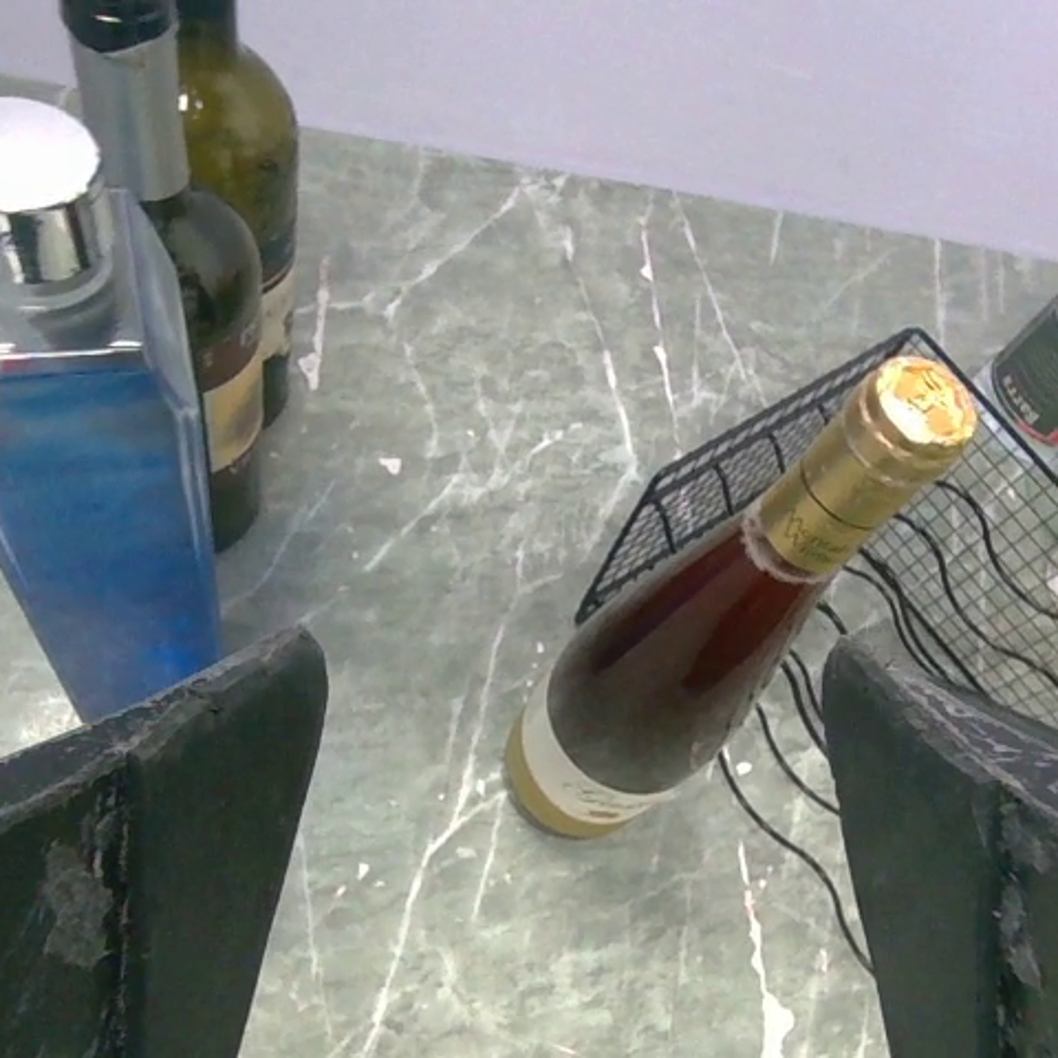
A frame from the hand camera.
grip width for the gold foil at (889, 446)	3 cm
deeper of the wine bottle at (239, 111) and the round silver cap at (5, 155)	the wine bottle
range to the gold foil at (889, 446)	22 cm
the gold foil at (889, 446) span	7 cm
